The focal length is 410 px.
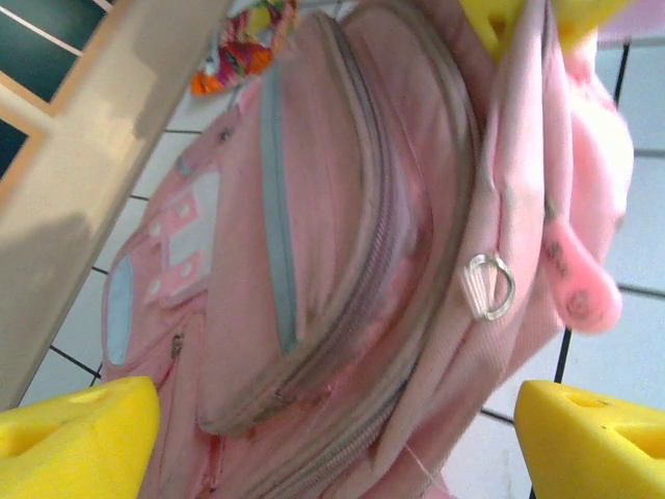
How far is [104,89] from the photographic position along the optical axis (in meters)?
0.51

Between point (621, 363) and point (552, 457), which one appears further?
point (621, 363)

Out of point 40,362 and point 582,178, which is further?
point 40,362

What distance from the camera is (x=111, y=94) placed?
51.8 cm

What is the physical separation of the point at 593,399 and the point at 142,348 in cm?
30.4

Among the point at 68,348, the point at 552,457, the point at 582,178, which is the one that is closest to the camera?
the point at 552,457

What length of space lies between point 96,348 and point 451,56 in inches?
17.75

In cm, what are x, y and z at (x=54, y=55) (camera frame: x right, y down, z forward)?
(-31.2, -22.2, 46.0)

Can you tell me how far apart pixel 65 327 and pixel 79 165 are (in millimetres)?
196

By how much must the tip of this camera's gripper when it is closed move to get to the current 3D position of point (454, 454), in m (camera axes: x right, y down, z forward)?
(0.077, 0.095, 0.166)

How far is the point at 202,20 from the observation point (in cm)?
60.6

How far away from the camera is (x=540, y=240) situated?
0.10 m

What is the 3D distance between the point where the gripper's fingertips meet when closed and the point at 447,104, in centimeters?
10.0

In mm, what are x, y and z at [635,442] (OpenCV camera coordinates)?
(53, 33, 71)

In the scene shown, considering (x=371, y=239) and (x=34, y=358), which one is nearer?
(x=371, y=239)

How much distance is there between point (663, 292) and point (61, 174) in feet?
1.92

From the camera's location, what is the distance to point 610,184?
0.386 feet

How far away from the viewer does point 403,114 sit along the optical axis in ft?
0.50

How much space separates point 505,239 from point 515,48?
0.174ft

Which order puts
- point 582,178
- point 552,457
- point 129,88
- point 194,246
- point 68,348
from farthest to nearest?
point 129,88
point 68,348
point 194,246
point 582,178
point 552,457

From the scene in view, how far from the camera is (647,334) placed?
0.24 meters

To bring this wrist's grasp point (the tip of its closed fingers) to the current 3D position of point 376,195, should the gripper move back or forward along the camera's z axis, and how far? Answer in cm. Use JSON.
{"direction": "forward", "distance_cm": 4.3}

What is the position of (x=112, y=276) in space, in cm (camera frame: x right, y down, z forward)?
(-20.4, 2.3, 38.3)

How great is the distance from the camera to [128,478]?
3.21 inches

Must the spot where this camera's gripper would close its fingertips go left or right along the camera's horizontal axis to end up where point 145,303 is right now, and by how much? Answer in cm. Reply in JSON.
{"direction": "left", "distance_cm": 15.0}

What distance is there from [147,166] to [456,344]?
521mm

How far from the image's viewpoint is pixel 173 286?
0.32 m
